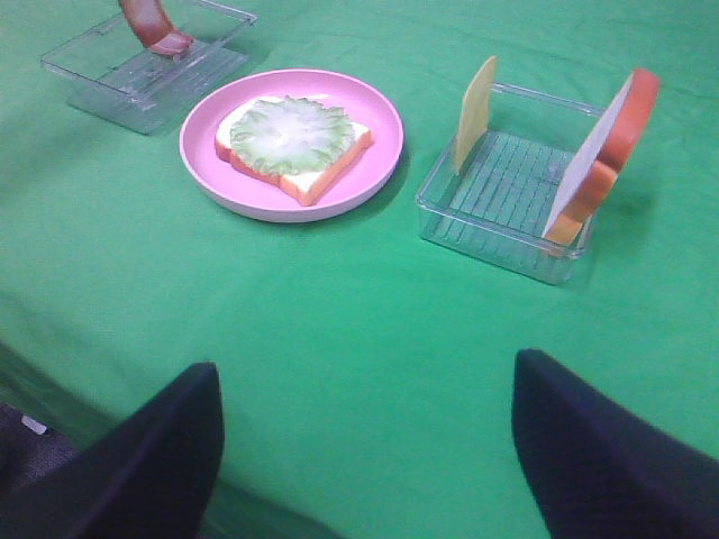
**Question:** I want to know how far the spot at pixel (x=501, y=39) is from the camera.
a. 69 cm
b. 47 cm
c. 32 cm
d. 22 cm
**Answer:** a. 69 cm

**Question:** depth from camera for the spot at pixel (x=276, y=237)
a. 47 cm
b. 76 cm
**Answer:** a. 47 cm

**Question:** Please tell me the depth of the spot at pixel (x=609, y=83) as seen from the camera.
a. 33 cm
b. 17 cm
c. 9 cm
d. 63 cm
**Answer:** d. 63 cm

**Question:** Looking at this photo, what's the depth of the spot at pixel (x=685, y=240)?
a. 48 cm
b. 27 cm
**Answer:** a. 48 cm

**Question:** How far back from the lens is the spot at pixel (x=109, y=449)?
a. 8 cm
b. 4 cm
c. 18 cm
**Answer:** a. 8 cm

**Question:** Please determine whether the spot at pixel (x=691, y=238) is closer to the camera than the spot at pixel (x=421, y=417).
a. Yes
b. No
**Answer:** b. No

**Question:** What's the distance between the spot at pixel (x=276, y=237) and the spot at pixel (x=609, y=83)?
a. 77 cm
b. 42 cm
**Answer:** b. 42 cm

